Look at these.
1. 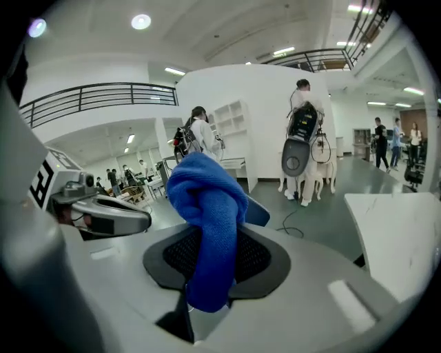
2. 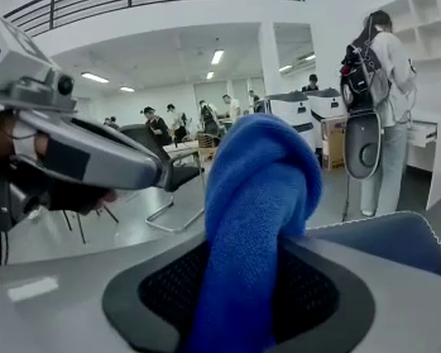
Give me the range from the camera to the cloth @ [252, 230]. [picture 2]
Around 3.4 inches
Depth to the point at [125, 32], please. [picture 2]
Around 91.3 inches
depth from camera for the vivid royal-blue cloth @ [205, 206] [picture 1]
Around 3.6 inches
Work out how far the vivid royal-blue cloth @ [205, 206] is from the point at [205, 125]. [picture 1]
Around 46.5 inches
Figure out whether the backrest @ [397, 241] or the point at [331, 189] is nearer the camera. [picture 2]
The backrest @ [397, 241]
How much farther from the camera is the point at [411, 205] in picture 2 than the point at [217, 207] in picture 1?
43.0 inches
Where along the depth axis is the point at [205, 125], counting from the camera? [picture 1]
Around 43.6 inches
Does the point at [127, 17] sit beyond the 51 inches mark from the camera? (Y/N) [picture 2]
Y
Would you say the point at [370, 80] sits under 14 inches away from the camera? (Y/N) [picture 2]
N
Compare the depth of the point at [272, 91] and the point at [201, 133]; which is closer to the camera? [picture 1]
The point at [201, 133]
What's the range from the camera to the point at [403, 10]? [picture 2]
Around 35.2 inches
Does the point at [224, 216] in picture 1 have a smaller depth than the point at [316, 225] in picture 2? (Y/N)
Y
